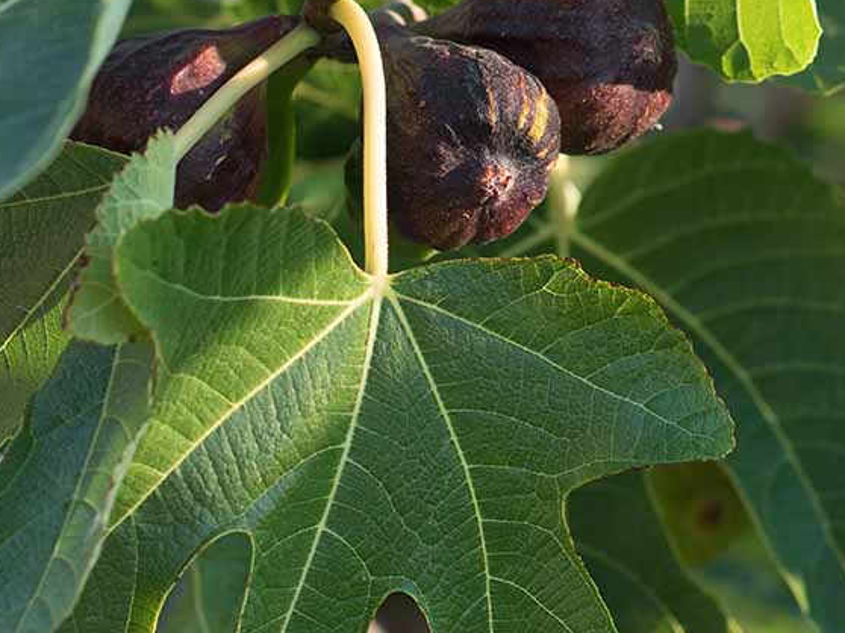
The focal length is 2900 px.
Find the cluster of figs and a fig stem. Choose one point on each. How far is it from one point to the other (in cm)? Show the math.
Cluster of figs: at (444, 91), depth ≈ 54.3 cm
Fig stem: at (371, 132), depth ≈ 53.6 cm
Difference across the image ≈ 1.5 cm
Depth difference = 54.3 − 53.6 = 0.7 cm
Total distance = √(difference across the image² + depth difference²) = √(1.5² + 0.7²) = 1.7 cm
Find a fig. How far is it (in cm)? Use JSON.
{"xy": [574, 40], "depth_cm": 55.7}
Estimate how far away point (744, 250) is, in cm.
68.0
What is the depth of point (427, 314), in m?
0.548
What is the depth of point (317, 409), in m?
0.541
